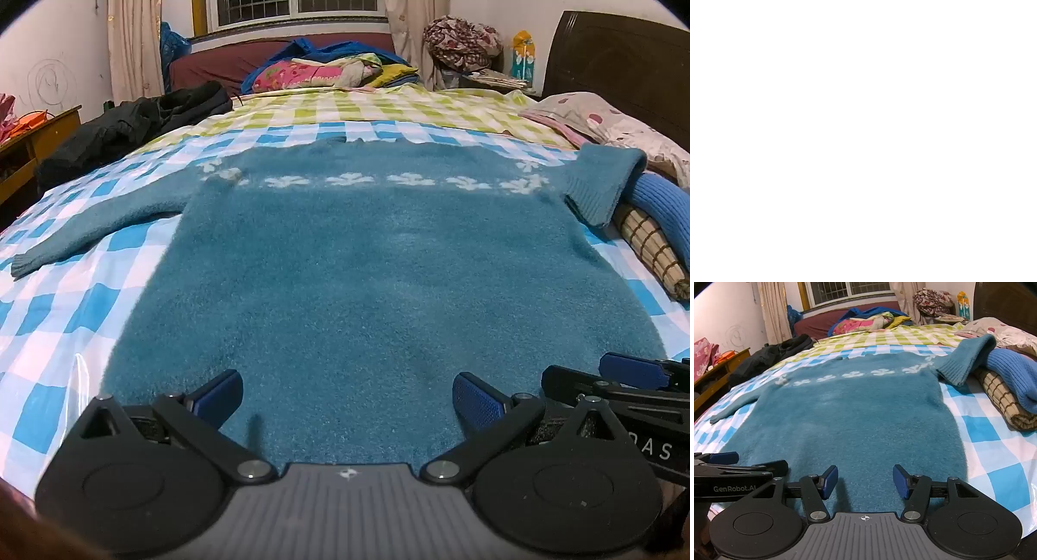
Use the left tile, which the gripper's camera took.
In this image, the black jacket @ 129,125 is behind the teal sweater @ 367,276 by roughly 37.1 cm.
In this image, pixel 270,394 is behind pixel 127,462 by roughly 11.5 cm.
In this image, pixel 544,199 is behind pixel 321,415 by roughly 15.4 cm.
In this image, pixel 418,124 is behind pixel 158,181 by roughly 25.3 cm.
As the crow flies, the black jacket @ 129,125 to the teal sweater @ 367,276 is 81.6 cm.
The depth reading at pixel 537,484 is 4.8 cm.
